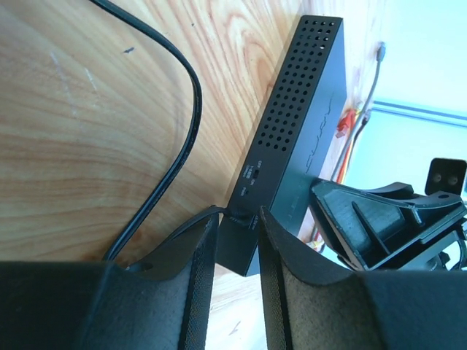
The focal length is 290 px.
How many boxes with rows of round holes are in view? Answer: Just one
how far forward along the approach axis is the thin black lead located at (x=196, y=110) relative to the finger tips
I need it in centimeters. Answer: Something like 1.1 centimeters.
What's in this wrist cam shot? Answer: A black box with a perforated top and a cable plugged into it sits on a wood-grain surface, with dark gripper fingers at the bottom edge and another black mechanical part at the right.
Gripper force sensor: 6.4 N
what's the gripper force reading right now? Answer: The gripper force sensor reads 6.4 N.
